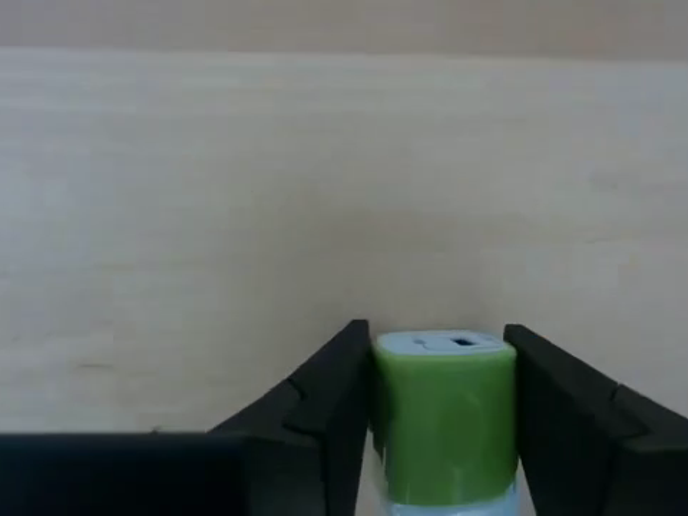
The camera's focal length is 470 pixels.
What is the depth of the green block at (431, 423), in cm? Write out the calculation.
True span: about 2.7 cm
Endpoints: (373, 425), (515, 422)
Span in pixels = sqrt((515 - 373)^2 + (425 - 422)^2) = 142 px
Depth = focal length * true span / span in pixels = 470 * 2.7 / 142 = 8.9 cm
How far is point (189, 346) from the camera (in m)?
0.10
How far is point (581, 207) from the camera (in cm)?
12.1
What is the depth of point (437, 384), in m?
0.08
